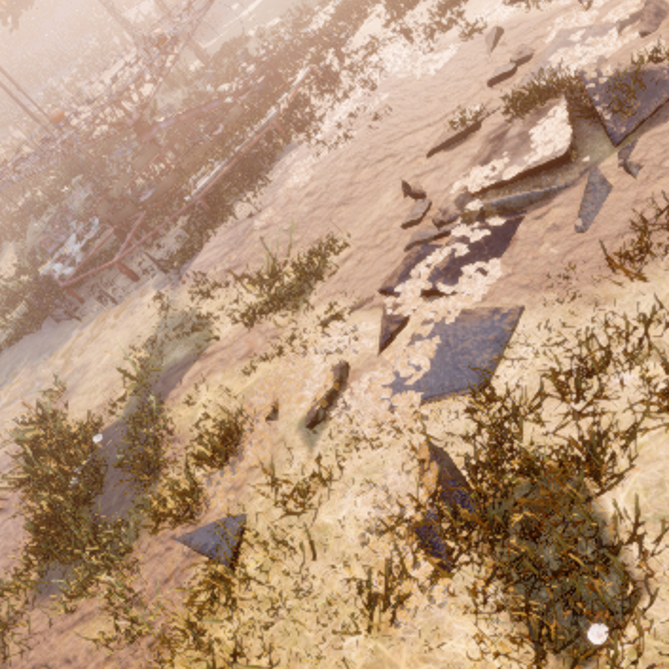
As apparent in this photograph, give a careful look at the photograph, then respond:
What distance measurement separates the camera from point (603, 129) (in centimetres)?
938

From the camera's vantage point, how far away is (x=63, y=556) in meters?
10.1

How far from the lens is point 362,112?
615 inches

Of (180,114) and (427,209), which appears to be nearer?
(427,209)

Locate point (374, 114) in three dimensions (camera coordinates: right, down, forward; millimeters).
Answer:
(1029, -5313, 15130)

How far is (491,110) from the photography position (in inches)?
474

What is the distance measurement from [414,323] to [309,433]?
7.44ft

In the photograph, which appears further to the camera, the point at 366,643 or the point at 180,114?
the point at 180,114

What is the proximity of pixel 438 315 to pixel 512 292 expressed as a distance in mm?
1117

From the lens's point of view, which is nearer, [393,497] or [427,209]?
[393,497]

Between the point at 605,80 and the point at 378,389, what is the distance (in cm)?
606

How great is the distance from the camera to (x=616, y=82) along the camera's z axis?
30.5 ft

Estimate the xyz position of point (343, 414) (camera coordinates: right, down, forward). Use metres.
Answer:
(0.16, 1.12, 8.30)

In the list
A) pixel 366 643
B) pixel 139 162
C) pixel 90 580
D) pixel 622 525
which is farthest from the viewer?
pixel 139 162

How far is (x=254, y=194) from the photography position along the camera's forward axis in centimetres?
1651

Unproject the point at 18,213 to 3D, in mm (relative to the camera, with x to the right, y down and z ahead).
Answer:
(-18122, -6847, 36625)

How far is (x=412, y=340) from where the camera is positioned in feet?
28.6

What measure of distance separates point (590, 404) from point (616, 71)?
20.4 feet

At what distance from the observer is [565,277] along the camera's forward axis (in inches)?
296

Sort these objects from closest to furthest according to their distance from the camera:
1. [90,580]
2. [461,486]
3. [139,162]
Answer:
[461,486], [90,580], [139,162]

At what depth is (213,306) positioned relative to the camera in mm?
13515

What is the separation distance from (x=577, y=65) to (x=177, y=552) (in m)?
10.7

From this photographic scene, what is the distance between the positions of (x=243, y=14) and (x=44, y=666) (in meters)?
41.0
